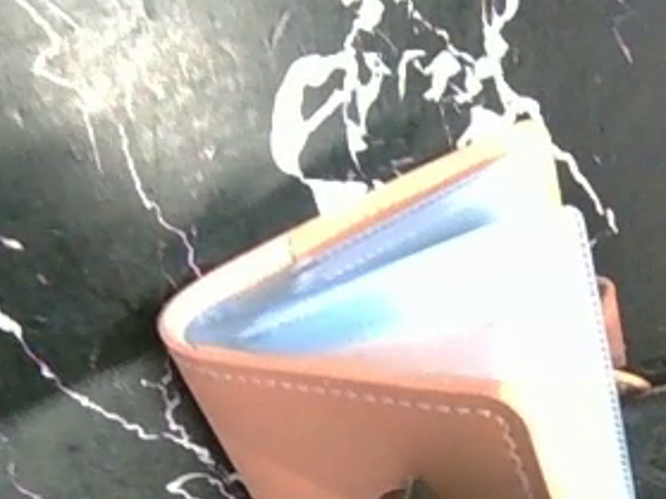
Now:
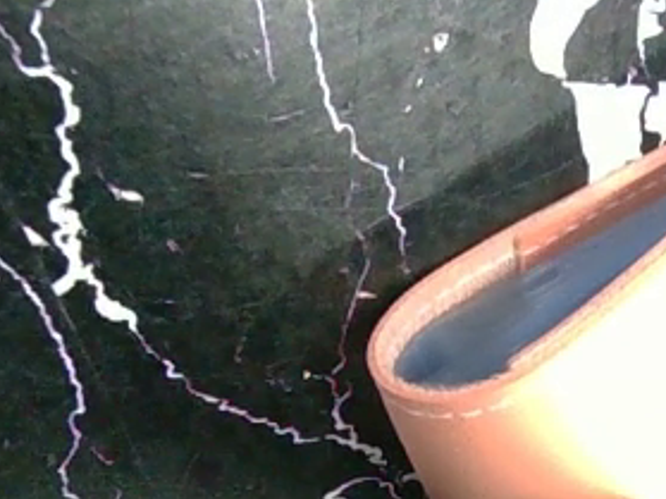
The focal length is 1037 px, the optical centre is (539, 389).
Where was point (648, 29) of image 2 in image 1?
[356, 145]
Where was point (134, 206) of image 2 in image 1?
[16, 251]
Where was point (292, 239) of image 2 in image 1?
[123, 280]
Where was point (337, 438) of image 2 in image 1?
[172, 437]
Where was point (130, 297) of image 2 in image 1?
[16, 314]
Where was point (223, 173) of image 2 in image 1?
[73, 231]
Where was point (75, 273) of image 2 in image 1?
out of view
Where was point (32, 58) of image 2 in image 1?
out of view
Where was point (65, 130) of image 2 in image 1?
out of view
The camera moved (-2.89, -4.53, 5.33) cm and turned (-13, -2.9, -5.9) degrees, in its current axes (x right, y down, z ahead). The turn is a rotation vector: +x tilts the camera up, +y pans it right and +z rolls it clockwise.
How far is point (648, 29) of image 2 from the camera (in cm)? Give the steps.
In image 1: (356, 145)
Lens distortion: small
Without the rotation = (356, 145) rotated by (13, 2.9, 5.9) degrees = (437, -136)
Shift in x = 437 - 648 = -211 px
Pixels from centre = 437 - 539 = -102 px
Depth = (focal length * move right - pixels from centre * move ahead) / shift = (1037 * (-2.89) - (-102) * 5.33) / (-211) = (-2996.93 - (-543.66)) / (-211) = -2453.27 / (-211) = 11.6 cm
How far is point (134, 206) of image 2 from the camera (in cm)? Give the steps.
In image 1: (16, 251)
Lens distortion: small
Without the rotation = (16, 251) rotated by (13, 2.9, 5.9) degrees = (79, -48)
Shift in y = -48 - 206 = -254 px
Pixels from centre = -48 - 389 = -437 px
Depth = (focal length * move down - pixels from centre * move ahead) / shift = (1037 * (-4.53) - (-437) * 5.33) / (-254) = (-4697.61 - (-2329.21)) / (-254) = -2368.4 / (-254) = 9.3 cm
